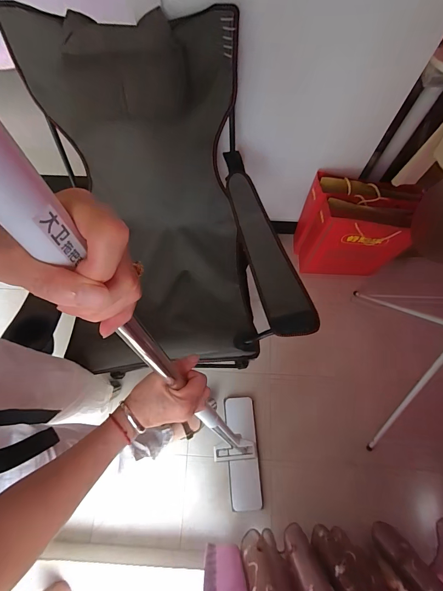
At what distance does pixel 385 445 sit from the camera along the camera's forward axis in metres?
1.105

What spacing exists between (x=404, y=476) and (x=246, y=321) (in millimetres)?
758

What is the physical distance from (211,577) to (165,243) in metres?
0.919

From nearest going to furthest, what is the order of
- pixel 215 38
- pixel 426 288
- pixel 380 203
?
pixel 215 38, pixel 380 203, pixel 426 288

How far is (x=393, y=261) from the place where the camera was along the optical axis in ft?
4.415

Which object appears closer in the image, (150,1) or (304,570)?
(150,1)

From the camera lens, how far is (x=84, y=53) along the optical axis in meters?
0.659

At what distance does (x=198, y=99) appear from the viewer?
0.745 m

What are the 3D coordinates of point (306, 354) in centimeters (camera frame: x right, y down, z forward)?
(32.6, 22.3, 119.6)

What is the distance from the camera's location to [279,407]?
1181 millimetres

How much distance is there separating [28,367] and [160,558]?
78.1 cm

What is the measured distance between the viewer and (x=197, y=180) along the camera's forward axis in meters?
0.950

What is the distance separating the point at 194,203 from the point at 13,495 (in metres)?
0.860

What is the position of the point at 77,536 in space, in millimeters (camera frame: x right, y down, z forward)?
(-471, 786, 1025)

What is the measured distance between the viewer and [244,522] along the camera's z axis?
40.72 inches

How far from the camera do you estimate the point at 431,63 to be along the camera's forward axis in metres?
0.699

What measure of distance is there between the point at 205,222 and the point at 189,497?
37.08 inches

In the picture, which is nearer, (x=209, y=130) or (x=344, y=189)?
(x=209, y=130)

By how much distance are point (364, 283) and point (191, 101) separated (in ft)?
3.332

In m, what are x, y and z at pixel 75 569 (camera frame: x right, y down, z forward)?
(-0.490, 0.919, 1.057)

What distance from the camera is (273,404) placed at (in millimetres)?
1182

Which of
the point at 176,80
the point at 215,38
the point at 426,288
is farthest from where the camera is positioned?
the point at 426,288

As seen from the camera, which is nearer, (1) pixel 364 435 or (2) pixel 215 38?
(2) pixel 215 38
